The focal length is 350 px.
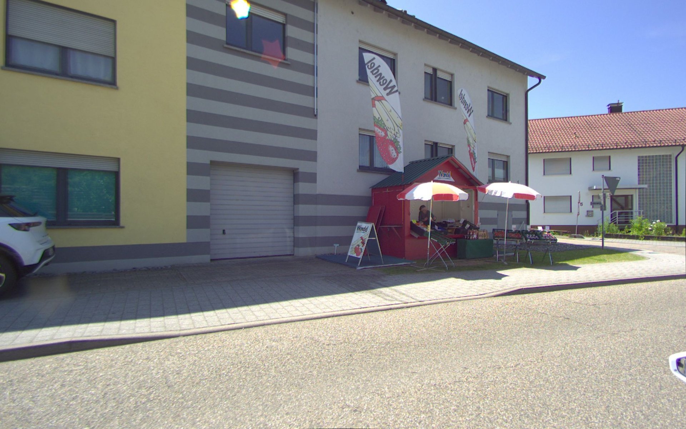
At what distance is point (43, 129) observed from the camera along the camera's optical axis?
697 centimetres

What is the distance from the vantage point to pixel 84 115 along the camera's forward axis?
732 cm

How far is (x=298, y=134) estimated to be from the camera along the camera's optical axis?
1019cm

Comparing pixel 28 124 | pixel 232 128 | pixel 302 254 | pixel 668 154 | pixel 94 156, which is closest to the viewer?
pixel 28 124

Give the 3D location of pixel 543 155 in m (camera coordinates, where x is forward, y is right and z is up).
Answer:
(26.73, 15.07, 4.49)

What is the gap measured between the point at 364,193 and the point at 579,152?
22520 mm

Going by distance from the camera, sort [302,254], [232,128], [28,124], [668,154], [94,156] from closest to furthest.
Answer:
[28,124] → [94,156] → [232,128] → [302,254] → [668,154]

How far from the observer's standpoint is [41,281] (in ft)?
20.3

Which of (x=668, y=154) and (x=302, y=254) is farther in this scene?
(x=668, y=154)

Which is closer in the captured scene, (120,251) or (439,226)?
(120,251)

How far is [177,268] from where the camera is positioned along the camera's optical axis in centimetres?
758

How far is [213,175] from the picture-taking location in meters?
9.17

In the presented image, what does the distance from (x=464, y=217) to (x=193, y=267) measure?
28.2ft

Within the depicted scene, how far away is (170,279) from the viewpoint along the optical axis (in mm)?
6597

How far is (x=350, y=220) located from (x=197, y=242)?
180 inches

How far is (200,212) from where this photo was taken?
28.3ft

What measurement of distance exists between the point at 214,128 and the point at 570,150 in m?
26.7

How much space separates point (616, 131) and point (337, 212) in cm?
2628

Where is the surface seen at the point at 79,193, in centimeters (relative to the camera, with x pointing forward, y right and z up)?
(748, -567, 49)

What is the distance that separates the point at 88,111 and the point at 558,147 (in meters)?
28.2

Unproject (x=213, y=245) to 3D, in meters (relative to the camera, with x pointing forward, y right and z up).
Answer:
(9.15, -3.42, -0.70)

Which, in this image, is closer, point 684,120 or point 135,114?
point 135,114

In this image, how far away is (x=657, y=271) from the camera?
8.61 m
